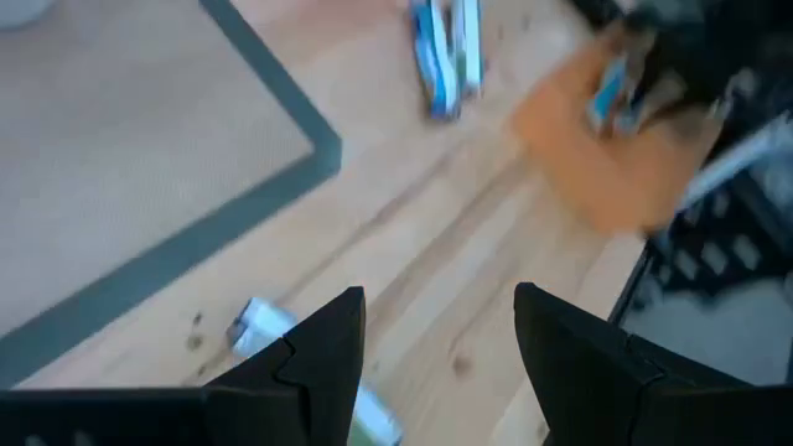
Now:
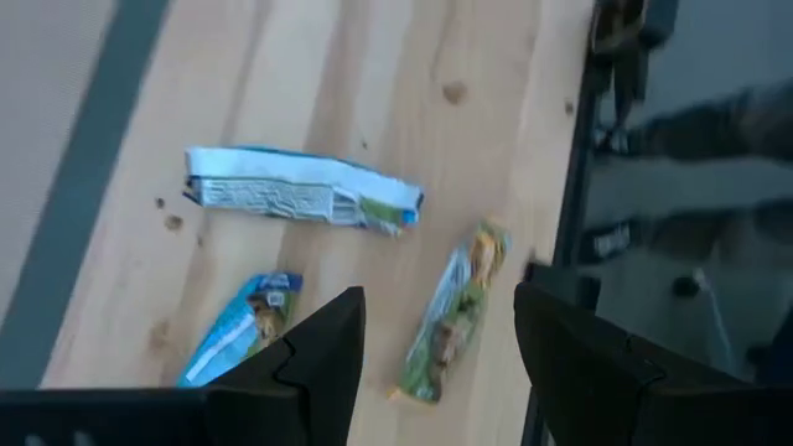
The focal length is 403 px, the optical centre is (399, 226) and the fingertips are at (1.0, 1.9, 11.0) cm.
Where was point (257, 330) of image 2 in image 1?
out of view
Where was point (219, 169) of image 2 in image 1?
[265, 328]
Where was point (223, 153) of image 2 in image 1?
[274, 315]
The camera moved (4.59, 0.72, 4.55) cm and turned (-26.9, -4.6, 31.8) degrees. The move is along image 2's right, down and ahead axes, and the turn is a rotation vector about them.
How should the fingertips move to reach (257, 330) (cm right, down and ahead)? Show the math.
Match in image 1: out of view, so can't triangulate
Depth ≈ 21.8 cm
Right of the camera = (x - centre x) · depth / focal length = (257 - 399) · 21.8 / 403 = -7.7 cm
Down from the camera = (y - centre y) · depth / focal length = (330 - 226) · 21.8 / 403 = 5.6 cm
From the fingertips = (right, down, depth) - fingertips = (-7.7, 5.6, 21.8) - (1.0, 1.9, 11.0) = (-8.7, 3.7, 10.8) cm
If I closed now, would that point be between the fingertips? no
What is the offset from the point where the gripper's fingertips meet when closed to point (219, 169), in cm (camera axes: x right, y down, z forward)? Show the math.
Match in image 1: (265, 328)
Lens distortion: small
Corrected for the turn = (265, 328) rotated by (26.9, 4.6, -31.8) degrees = (323, 189)
Parallax in x = 323 - 219 = 104 px
Pixels from centre = 323 - 399 = -76 px
Depth = (focal length · move right - pixels from centre · move ahead) / parallax = (403 · 4.59 - (-76) · 4.55) / 104 = (1849.77 - (-345.8)) / 104 = 2195.57 / 104 = 21.1 cm
Right of the camera = (x - centre x) · depth / focal length = (219 - 399) · 21.1 / 403 = -9.4 cm
Down from the camera = (y - centre y) · depth / focal length = (169 - 226) · 21.1 / 403 = -3.0 cm
From the fingertips = (right, down, depth) - fingertips = (-9.4, -3.0, 21.1) - (1.0, 1.9, 11.0) = (-10.4, -4.9, 10.1) cm
If I closed now, would that point be between the fingertips? no
